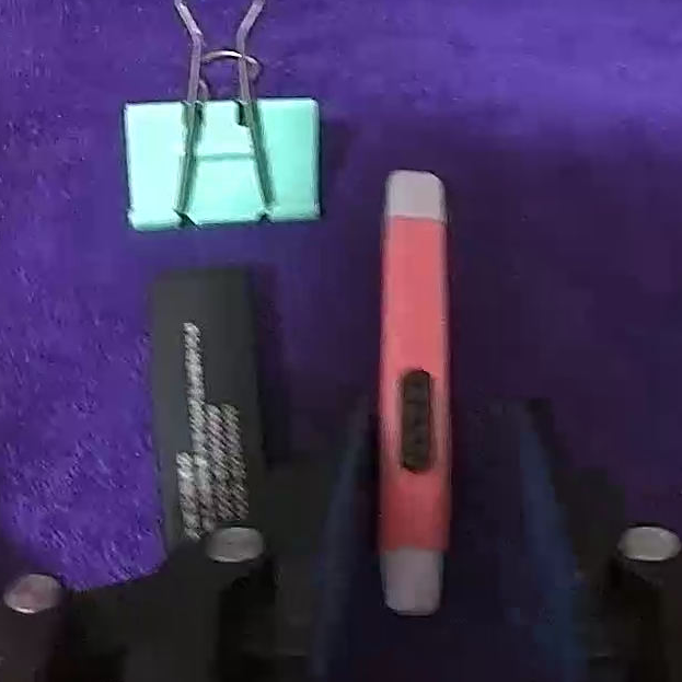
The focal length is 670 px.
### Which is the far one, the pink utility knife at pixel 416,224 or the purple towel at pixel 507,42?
purple towel

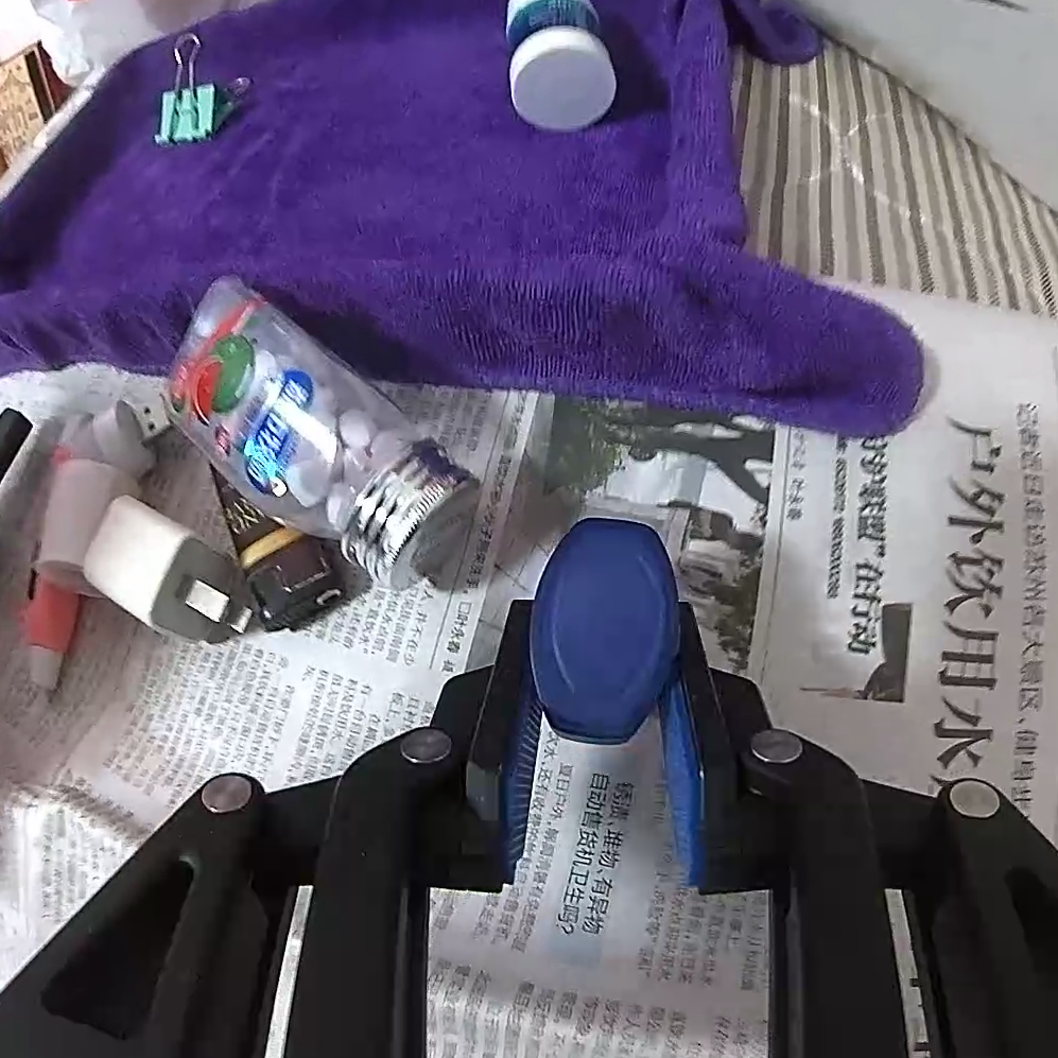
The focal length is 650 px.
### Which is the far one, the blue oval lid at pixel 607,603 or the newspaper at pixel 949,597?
newspaper

